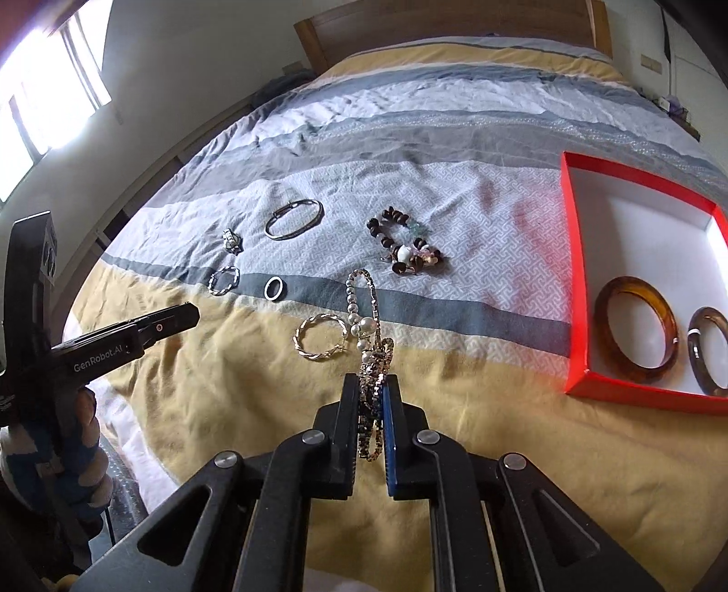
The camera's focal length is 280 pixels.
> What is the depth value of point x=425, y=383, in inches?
6.0 inches
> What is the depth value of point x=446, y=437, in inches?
2.9 inches
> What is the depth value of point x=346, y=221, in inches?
10.5 inches
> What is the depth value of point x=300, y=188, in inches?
13.5 inches
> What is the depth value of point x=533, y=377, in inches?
5.3 inches
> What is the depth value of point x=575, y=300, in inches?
5.5 inches
